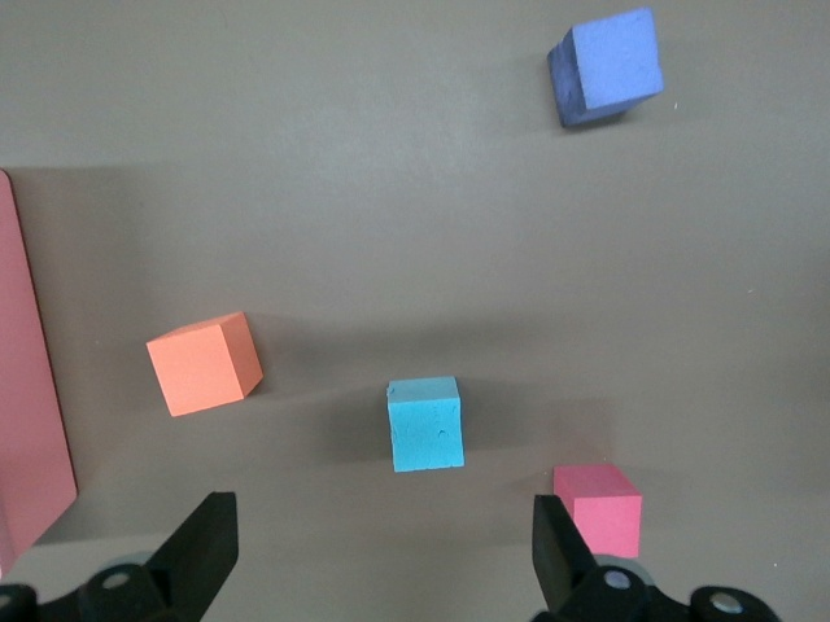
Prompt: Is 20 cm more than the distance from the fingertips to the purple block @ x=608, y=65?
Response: no

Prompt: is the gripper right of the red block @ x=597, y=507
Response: no

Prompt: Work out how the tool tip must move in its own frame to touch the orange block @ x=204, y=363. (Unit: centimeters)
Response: The arm brings its fingertips to the orange block @ x=204, y=363 by translating the gripper 15.6 cm left, 0.7 cm up and 22.3 cm forward.

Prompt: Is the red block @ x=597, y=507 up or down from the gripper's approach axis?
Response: To aim directly at the red block @ x=597, y=507, the end effector must shift, in its own frame, down.

